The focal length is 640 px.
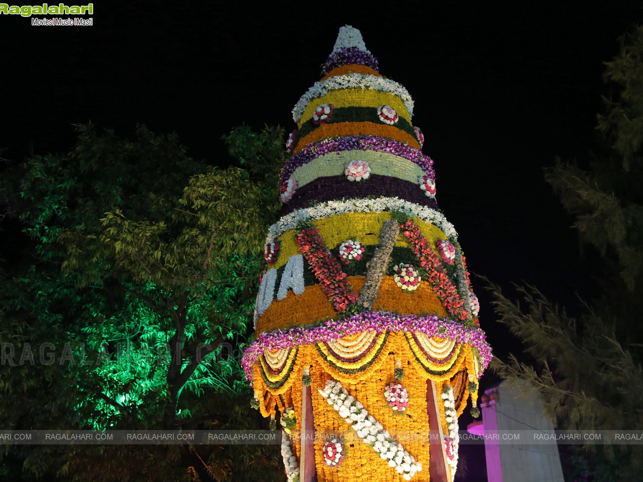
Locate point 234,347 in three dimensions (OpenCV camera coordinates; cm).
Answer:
(-205, 253, 1529)

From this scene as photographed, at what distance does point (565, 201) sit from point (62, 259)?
38.4ft

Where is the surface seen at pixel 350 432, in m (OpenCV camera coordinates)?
(0.40, 2.66, 8.96)

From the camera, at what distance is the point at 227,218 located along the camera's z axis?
1339 cm

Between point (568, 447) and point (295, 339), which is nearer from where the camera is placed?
point (295, 339)

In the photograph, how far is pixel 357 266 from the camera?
943 cm

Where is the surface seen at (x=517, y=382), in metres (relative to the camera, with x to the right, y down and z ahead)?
(4.05, 2.91, 13.29)

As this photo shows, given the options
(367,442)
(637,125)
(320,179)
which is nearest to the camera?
(367,442)

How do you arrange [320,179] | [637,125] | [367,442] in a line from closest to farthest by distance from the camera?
[367,442] < [320,179] < [637,125]

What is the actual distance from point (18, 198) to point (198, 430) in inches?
285

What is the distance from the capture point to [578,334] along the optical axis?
1567 cm

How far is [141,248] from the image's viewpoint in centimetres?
1322

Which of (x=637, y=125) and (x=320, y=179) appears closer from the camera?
(x=320, y=179)

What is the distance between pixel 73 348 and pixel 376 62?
8.16 m

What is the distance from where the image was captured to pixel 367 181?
10.2 metres

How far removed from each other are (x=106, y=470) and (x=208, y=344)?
327 centimetres

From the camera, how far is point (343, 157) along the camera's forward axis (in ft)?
34.1

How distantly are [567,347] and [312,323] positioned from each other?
22.7ft

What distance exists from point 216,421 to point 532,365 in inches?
264

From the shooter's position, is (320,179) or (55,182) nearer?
(320,179)

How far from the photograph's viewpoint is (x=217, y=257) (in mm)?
13716

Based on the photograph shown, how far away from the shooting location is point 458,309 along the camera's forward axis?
31.6 ft

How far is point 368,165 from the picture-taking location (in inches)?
403
